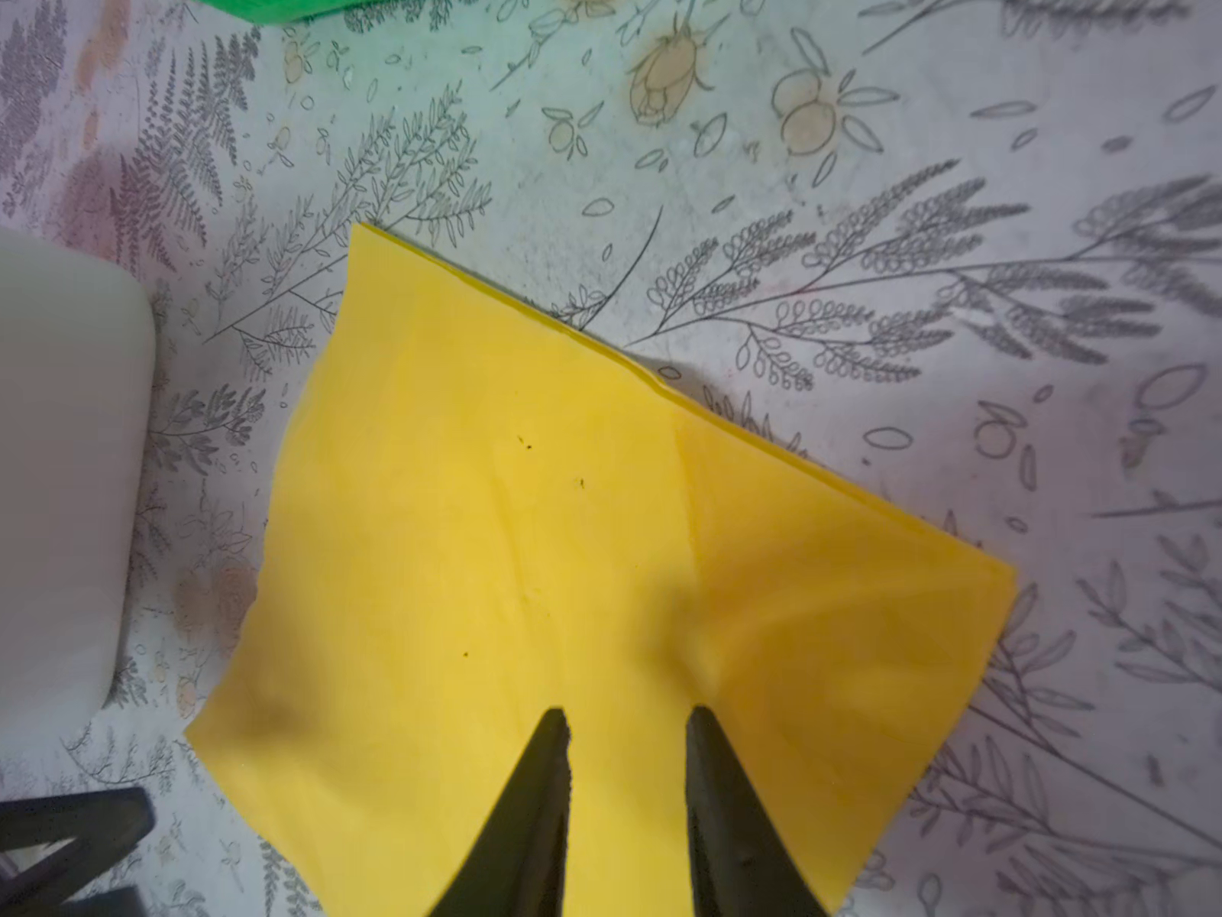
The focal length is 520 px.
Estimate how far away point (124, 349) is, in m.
0.231
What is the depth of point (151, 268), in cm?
25.4
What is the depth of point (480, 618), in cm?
13.9
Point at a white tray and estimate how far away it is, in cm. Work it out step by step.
Location: (20, 476)
Edge pixels: (29, 235), (29, 750)
Span in the image = 750 - 235 = 515 px
Actual span ≈ 20.9 cm
Distance = focal length * actual span / span in the image = 520 * 20.9 / 515 = 21.1 cm
